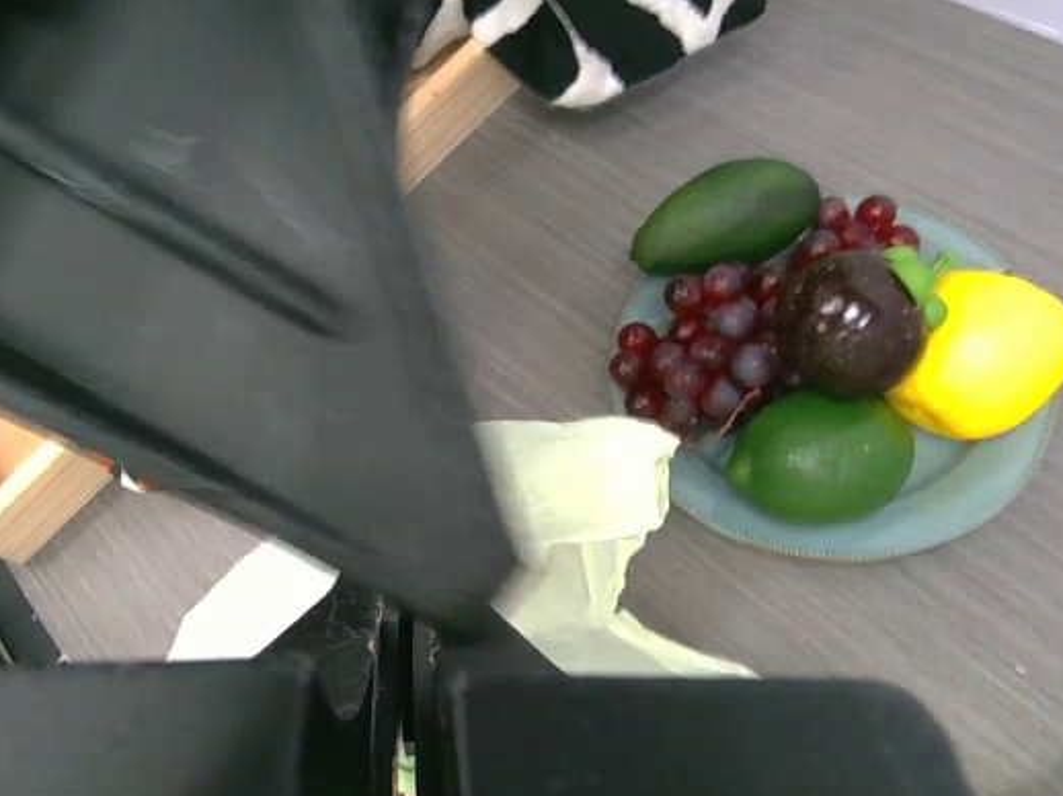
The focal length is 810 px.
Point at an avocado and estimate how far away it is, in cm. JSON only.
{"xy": [741, 210], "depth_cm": 41.6}
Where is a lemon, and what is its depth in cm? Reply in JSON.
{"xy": [1002, 353], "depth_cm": 34.9}
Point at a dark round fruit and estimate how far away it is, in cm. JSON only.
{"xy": [682, 294], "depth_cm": 40.9}
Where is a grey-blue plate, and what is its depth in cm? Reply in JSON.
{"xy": [961, 487], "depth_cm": 38.9}
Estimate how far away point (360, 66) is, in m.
0.09
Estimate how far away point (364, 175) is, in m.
0.09
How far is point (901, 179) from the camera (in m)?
0.47
